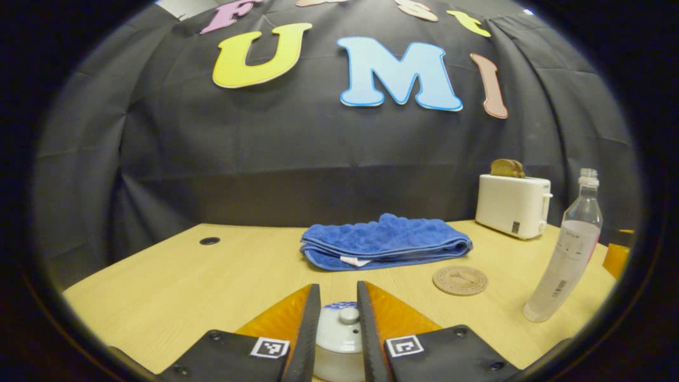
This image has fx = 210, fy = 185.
| est. distance the surface at (201, 195) to the folded blue towel seen at (383, 242) (cm) | 55.8 |
| farther of the folded blue towel seen at (383, 242) and the teapot seen at (338, 351) | folded blue towel |
| the teapot seen at (338, 351) ↔ the coaster seen at (460, 280) distance (cm) | 26.6 |
| camera range to the coaster seen at (460, 280) (cm) | 24.7 |
| the surface at (478, 176)-the surface at (413, 332) closer to camera | surface at (413, 332) |
